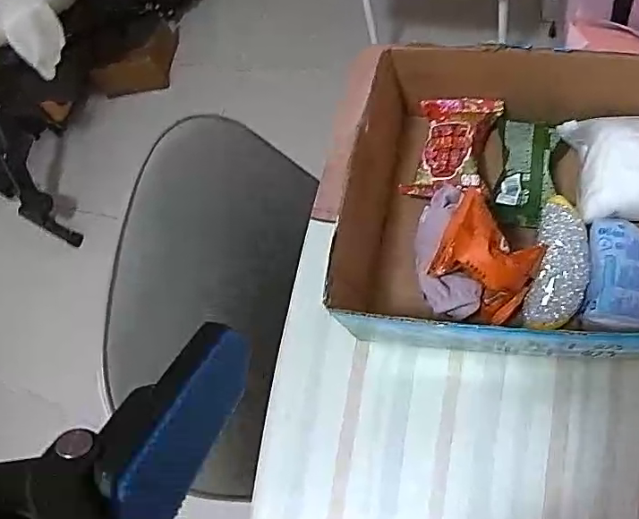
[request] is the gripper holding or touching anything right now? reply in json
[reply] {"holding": null, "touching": null}
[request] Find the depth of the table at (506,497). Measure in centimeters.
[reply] About 41.5 cm.
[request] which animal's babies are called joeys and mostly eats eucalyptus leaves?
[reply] the koala
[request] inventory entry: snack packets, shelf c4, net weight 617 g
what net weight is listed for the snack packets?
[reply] the listed net weight is 617 g.
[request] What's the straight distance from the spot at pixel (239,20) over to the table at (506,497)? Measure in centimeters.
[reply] About 179.1 cm.
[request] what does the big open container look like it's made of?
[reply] it looks like it's made of cardboard.
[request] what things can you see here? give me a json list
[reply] ["open box", "red snack packet", "green packet", "orange packet", "light purple cloth", "sparkly silver item with yellow edges", "white item", "light blue packet", "striped table surface", "grey chair", "blue and black gripper finger"]
